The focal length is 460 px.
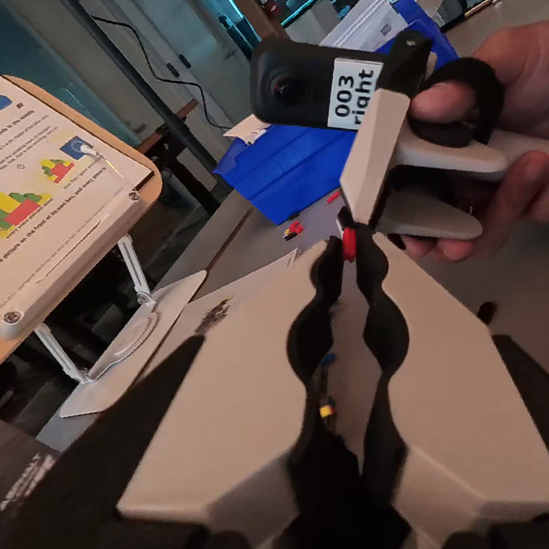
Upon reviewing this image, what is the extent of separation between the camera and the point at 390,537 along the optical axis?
7.21 inches

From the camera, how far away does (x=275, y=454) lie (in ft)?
0.231

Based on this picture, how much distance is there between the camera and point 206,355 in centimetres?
9.4

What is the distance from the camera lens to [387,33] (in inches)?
19.01

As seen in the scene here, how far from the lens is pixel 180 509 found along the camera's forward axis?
0.215ft

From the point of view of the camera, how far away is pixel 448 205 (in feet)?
0.661

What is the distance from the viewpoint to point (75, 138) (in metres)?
0.618

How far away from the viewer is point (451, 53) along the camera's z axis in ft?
1.465
